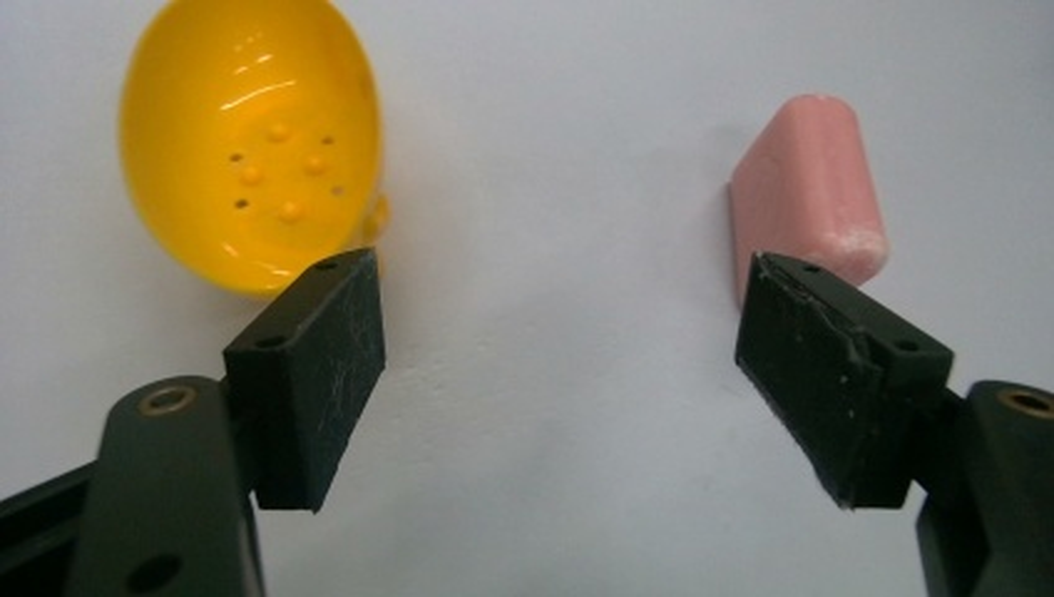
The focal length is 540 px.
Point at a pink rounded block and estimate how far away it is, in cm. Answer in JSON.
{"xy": [806, 187], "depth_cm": 18.3}
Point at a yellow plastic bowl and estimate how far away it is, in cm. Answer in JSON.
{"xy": [252, 138], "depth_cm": 19.3}
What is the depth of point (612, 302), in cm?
20.9
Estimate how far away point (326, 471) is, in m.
0.08
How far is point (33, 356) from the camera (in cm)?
17.2
